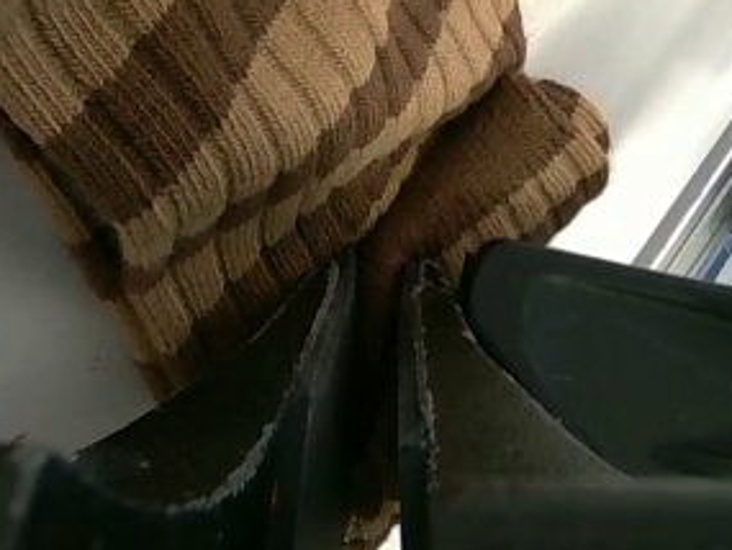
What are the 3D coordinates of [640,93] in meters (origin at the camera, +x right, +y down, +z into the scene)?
(0.066, -0.044, 0.236)

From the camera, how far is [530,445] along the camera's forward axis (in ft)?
0.269

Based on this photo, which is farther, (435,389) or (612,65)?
(612,65)

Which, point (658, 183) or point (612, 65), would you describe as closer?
point (612, 65)

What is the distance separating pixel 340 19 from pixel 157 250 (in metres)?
0.032

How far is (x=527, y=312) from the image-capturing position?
0.448ft

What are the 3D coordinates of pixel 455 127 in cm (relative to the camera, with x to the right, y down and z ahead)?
(1.4, -2.3, 15.2)

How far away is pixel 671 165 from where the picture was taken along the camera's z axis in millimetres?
289

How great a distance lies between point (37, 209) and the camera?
103mm

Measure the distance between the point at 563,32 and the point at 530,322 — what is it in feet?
0.238

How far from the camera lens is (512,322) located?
13.6cm

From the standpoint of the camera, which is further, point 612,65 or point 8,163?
point 612,65

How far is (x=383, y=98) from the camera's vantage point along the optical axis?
0.126 metres

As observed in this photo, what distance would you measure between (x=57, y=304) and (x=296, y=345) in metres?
0.027

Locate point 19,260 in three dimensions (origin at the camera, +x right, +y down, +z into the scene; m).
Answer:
(-0.035, -0.002, 0.104)

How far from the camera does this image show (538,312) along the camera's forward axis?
0.137 meters

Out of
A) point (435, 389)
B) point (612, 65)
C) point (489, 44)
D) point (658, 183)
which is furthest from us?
point (658, 183)

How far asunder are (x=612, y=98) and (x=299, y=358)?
0.471ft

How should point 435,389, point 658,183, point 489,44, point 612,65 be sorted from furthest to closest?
point 658,183
point 612,65
point 489,44
point 435,389

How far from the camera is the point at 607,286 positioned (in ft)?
0.450

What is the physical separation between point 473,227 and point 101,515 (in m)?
0.114

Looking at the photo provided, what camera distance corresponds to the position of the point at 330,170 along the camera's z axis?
125 millimetres
